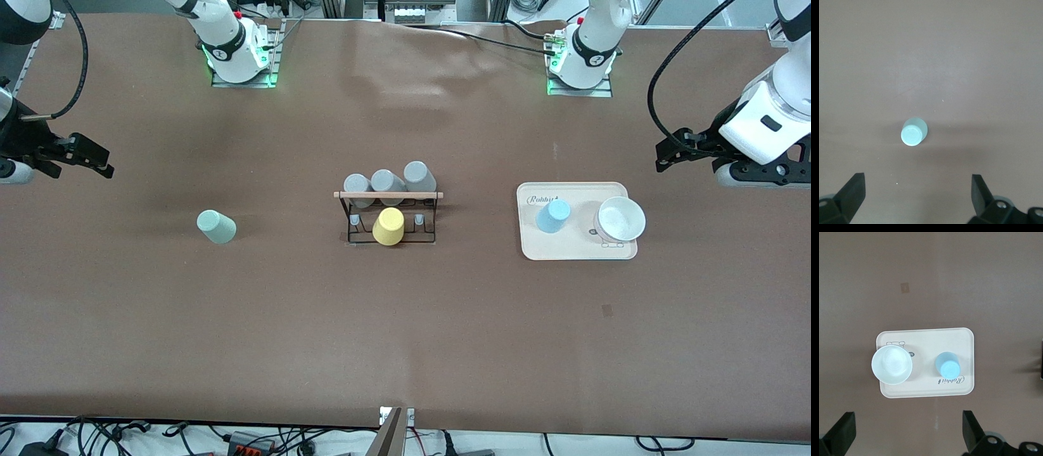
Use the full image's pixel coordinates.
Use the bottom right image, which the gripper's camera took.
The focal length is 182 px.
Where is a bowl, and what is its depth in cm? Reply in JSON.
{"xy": [891, 365], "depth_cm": 56.9}
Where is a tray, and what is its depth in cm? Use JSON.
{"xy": [924, 337], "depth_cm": 57.0}
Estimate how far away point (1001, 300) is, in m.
0.552
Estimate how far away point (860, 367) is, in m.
0.586
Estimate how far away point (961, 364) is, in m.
0.581
